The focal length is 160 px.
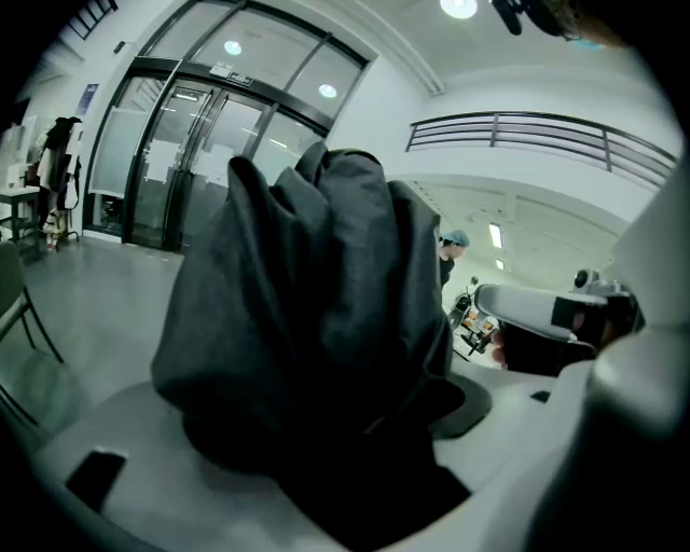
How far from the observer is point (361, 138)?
2204 mm

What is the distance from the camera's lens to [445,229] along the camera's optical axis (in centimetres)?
440.5

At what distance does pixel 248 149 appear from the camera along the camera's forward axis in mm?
1740

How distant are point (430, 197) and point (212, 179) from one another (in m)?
4.201

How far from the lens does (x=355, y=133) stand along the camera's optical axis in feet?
6.948

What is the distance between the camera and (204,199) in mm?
1745

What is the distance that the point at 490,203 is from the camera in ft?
7.025

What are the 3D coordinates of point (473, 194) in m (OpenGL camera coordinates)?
(2.257, 1.406, -2.231)

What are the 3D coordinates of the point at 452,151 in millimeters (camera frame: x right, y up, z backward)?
(1563, 1797, -1767)

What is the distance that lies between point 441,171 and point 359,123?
1.521 meters

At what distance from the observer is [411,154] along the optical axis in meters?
2.335

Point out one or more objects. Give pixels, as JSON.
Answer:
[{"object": "umbrella", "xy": [307, 323]}]

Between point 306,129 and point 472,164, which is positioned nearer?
point 472,164

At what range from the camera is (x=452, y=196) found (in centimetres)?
275.6

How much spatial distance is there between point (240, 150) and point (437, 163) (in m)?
2.833

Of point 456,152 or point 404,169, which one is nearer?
point 456,152

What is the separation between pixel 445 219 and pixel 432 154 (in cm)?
259.9
